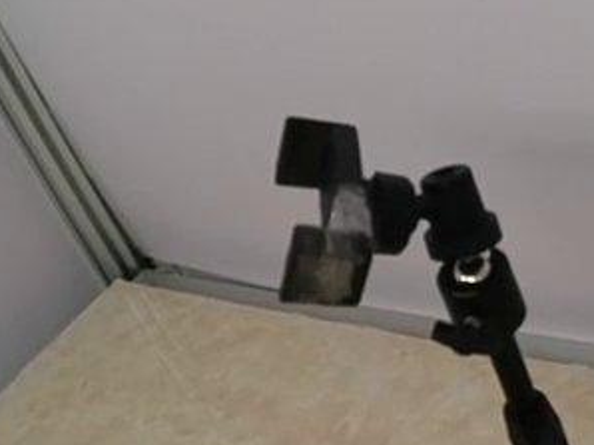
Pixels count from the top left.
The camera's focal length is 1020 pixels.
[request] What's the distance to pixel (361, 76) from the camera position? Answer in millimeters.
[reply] About 620mm
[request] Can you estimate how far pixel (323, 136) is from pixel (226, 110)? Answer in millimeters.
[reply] About 404mm
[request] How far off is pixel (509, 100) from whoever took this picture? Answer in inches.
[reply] About 21.9in
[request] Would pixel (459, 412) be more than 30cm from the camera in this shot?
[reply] Yes
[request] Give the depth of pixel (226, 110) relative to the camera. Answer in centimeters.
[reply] About 73.6cm
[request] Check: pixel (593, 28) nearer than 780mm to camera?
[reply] Yes
